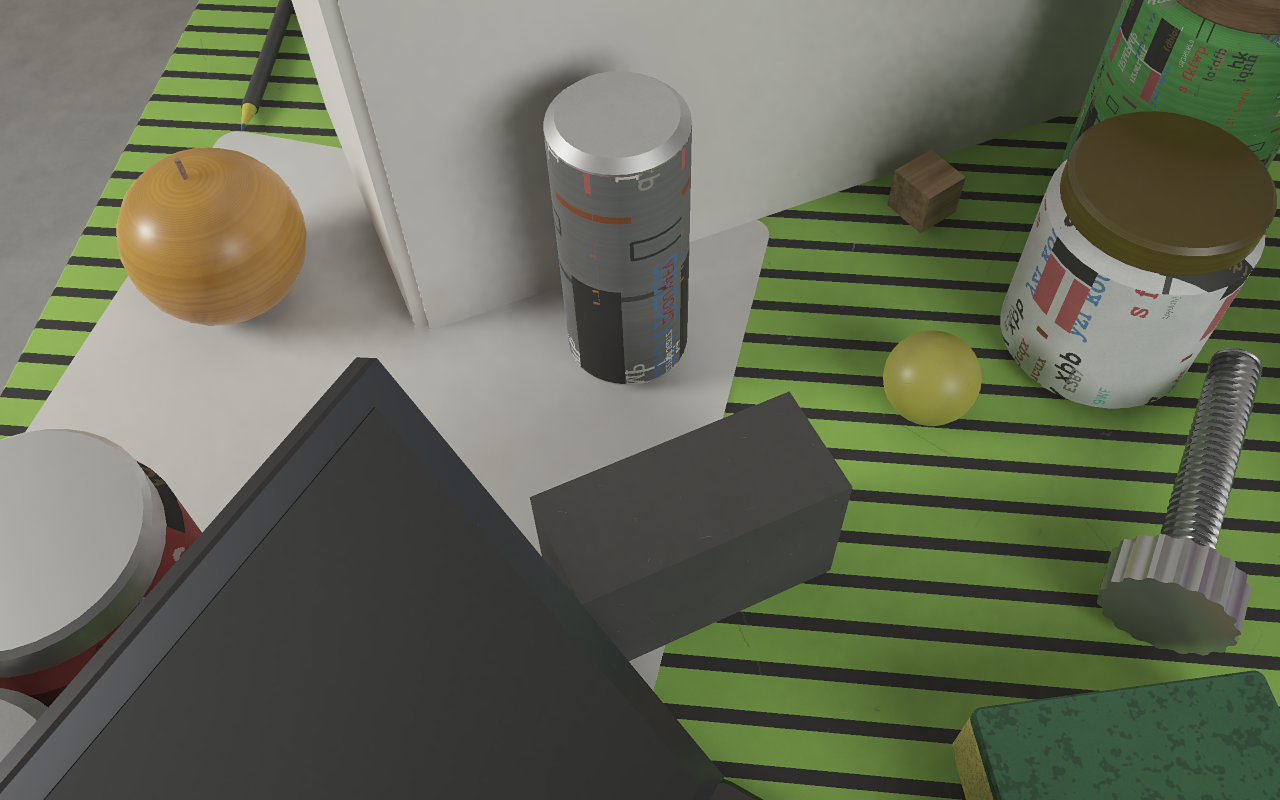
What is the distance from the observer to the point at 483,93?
1.403ft

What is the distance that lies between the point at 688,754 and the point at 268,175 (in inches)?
11.88

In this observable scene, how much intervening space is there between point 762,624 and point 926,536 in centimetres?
7.7

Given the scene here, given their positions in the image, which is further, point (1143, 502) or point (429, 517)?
point (1143, 502)

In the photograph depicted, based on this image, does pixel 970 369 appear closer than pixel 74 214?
Yes

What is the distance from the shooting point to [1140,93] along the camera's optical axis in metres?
0.47

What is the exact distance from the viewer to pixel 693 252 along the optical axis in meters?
0.54

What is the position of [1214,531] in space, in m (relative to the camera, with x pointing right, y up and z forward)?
(0.214, -0.049, 0.424)

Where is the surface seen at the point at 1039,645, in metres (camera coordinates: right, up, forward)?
(0.151, -0.093, 0.430)

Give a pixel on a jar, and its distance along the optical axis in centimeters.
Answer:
(1136, 257), 41.5 centimeters

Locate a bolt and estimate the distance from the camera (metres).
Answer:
(1179, 566), 0.395 metres

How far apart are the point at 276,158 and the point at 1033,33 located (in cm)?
37.7

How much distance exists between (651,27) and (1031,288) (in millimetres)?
186

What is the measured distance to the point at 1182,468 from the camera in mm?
442

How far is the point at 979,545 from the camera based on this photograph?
45.4 cm

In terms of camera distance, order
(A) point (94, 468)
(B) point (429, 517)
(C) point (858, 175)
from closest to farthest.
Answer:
(B) point (429, 517) → (A) point (94, 468) → (C) point (858, 175)

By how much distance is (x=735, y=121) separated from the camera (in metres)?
0.49

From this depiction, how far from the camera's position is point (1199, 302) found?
1.394 ft

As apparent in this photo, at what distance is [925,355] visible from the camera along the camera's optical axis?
45.9 centimetres
